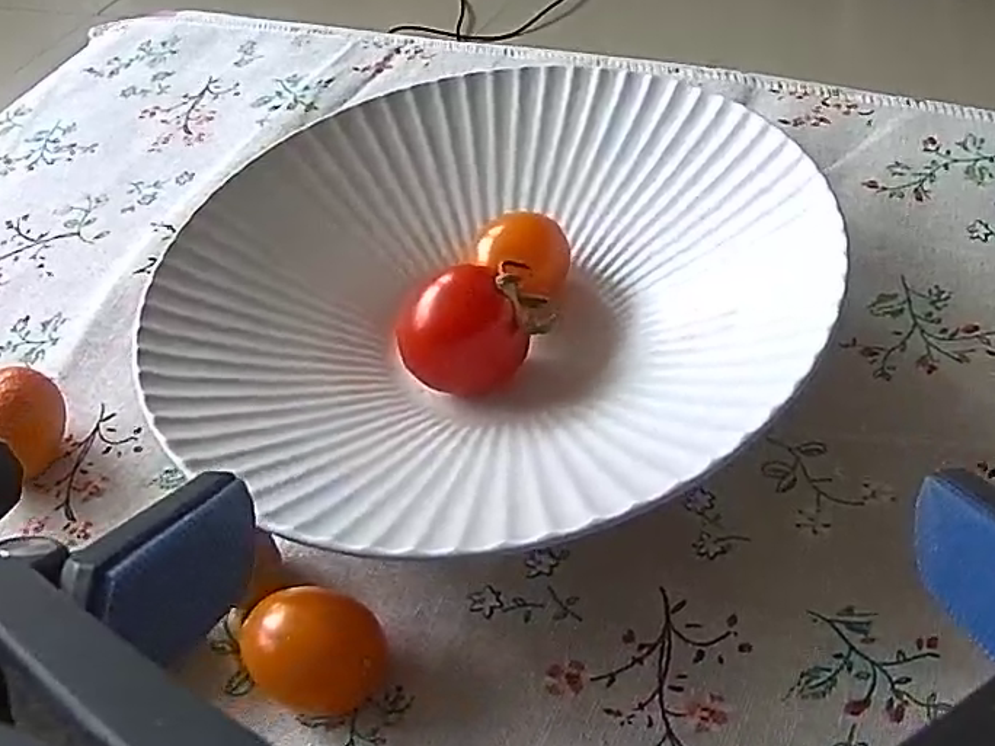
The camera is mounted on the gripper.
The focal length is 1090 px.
Prompt: Is it the white ribbed plate at pixel (x=703, y=230) or the orange tomato at pixel (x=314, y=650) that's closer to the camera?
Response: the orange tomato

Prompt: How wide is the red tomato at pixel (x=460, y=335), for grasping purposes? Answer in millimetres. A rough figure will do.
Response: roughly 36 mm

